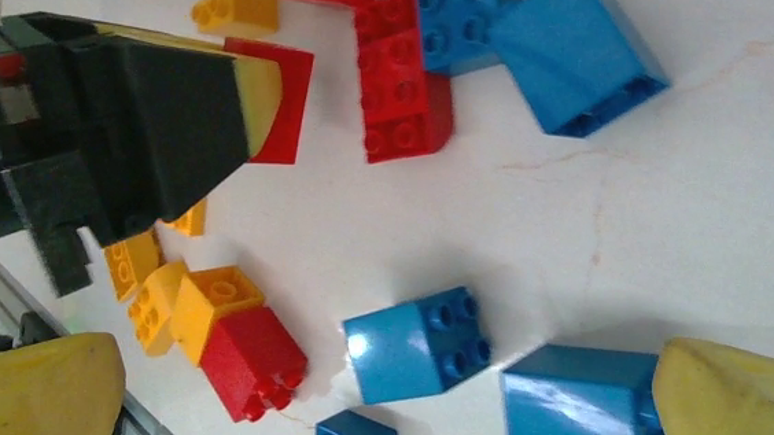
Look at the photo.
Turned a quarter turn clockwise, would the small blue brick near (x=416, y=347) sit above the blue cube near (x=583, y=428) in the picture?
yes
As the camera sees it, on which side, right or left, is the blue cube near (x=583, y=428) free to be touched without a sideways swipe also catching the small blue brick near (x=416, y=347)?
right
